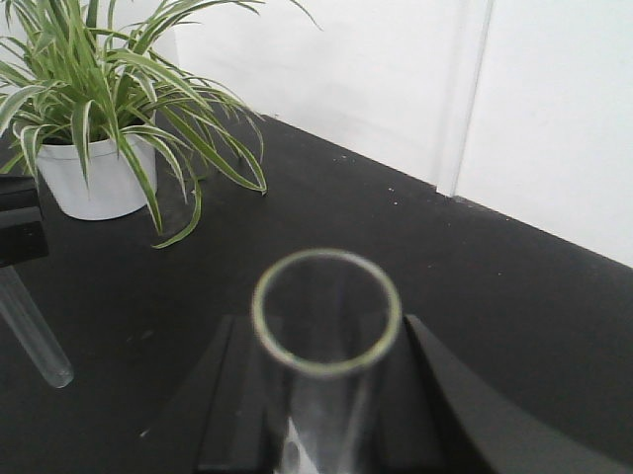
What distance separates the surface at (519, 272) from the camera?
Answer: 63.6cm
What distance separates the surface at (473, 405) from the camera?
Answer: 8.0cm
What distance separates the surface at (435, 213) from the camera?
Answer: 74.0cm
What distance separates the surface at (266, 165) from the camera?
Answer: 85.5cm
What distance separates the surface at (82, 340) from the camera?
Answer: 53.0cm
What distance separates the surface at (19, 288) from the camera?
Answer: 27.2cm
